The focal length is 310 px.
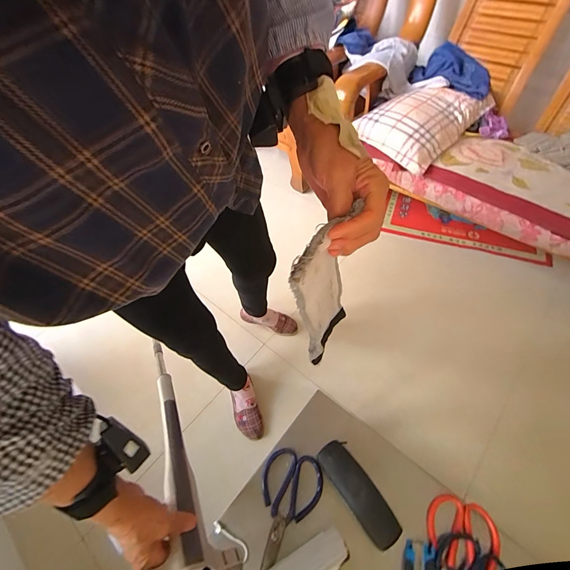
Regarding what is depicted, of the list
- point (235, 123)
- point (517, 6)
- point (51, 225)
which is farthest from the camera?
point (517, 6)

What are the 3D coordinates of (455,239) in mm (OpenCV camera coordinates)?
(866, -230, 1570)

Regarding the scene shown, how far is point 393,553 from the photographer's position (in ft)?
1.576

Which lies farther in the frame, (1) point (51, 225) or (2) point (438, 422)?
(2) point (438, 422)

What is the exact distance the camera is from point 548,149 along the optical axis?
1.244 m

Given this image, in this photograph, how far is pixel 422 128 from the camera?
1237 millimetres

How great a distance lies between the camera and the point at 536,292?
1.408 m

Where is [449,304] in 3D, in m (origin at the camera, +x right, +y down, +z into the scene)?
(0.744, 0.090, 1.394)

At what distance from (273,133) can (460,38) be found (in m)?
1.717

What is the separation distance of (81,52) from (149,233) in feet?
0.355

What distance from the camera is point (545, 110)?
130.5 centimetres

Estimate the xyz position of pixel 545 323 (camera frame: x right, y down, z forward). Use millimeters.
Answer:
(1131, 169, 1338)

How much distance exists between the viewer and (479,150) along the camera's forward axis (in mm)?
1242

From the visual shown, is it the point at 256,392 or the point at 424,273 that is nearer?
the point at 256,392

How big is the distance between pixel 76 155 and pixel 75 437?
28.0cm

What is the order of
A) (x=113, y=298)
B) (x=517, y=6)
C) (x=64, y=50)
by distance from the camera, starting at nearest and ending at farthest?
1. (x=64, y=50)
2. (x=113, y=298)
3. (x=517, y=6)

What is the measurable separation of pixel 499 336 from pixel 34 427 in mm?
1563

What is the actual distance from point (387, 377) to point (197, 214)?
109.9 cm

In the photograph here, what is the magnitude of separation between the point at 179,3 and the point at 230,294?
1269 millimetres

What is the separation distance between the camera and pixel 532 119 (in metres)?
1.335

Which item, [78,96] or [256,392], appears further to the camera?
[256,392]

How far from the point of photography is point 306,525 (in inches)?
19.86

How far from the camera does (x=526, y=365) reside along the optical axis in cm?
126.2
